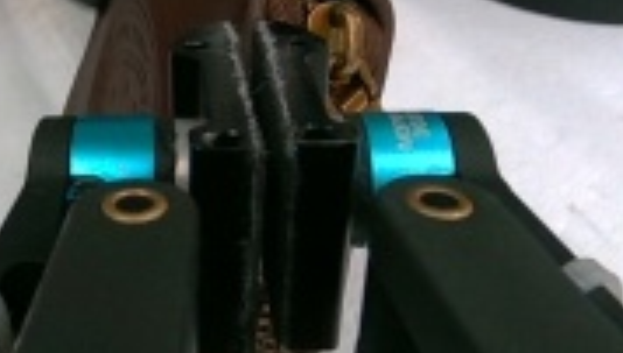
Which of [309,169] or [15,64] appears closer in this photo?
[309,169]

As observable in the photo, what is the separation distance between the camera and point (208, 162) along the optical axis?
0.086m

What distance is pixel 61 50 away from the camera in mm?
250

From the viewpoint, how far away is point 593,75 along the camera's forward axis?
25.9 cm

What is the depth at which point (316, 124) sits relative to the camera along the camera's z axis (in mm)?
90

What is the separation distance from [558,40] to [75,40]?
0.539ft

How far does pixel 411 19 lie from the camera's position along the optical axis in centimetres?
27.2

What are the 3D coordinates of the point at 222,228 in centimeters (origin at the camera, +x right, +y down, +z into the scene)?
(-1.1, 0.6, 8.9)

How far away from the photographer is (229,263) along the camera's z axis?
3.58 inches

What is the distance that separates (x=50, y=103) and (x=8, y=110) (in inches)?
0.53

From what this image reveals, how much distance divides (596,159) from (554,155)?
0.012m

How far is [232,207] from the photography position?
88 millimetres

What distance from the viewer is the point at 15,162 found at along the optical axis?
8.54 inches

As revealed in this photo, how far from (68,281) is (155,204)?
0.015 m

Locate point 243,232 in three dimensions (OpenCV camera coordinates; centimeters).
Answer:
(-0.8, 0.6, 8.9)

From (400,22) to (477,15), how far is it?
2.7cm

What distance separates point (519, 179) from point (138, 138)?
0.526 ft

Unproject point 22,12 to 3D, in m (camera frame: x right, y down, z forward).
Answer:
(-0.105, -0.060, 0.262)

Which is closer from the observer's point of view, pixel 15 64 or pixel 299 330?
pixel 299 330

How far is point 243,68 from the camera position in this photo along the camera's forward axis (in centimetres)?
9.9
